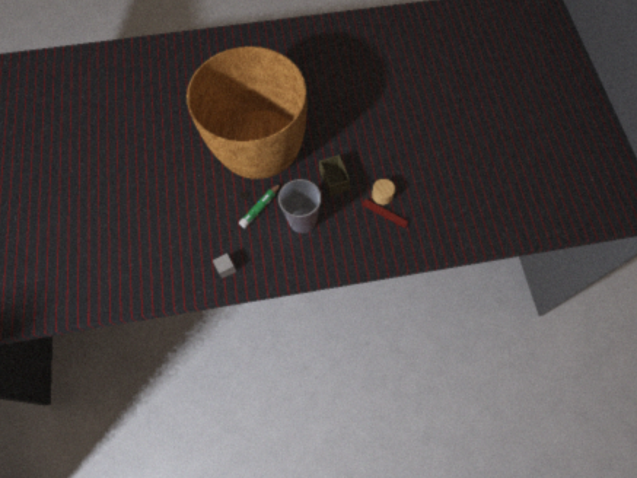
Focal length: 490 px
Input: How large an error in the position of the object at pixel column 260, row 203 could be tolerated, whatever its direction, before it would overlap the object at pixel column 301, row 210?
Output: 5.4 cm
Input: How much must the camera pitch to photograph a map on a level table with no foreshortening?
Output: 24°
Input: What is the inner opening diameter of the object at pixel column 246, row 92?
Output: 23.5 cm
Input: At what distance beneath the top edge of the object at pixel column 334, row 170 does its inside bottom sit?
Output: 3.8 cm
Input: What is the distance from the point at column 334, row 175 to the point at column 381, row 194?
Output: 12.6 cm
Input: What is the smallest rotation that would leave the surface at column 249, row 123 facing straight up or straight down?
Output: 0°
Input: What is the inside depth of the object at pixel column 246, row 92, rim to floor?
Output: 17.5 cm
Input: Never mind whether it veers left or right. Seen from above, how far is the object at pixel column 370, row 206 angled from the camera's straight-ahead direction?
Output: 54°
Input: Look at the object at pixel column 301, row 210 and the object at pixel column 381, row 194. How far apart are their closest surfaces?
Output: 13.3 cm
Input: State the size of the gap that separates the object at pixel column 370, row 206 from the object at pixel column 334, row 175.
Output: 4.5 cm
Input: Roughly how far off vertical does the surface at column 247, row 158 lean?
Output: 5°
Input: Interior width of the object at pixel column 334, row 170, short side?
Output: 4.3 cm
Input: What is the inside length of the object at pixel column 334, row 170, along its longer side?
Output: 6.5 cm
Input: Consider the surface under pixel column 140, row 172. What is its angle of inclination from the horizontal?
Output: 0°
